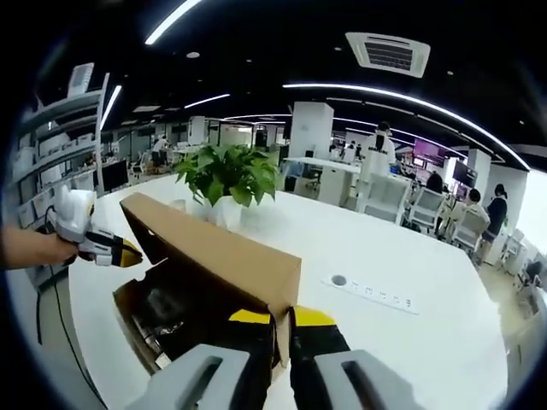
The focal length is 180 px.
Operator: distance camera the spot at pixel <420, 207>
Robot: 2.0 meters.
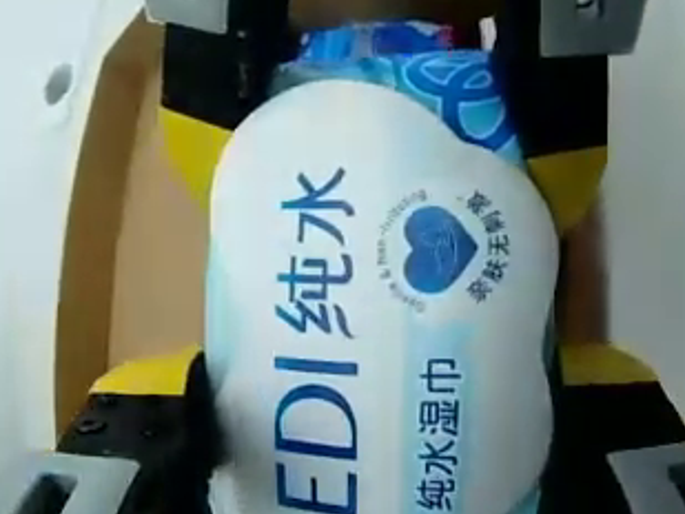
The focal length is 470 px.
Operator: distance camera the spot at pixel <335, 466>
Robot: 0.1 meters.
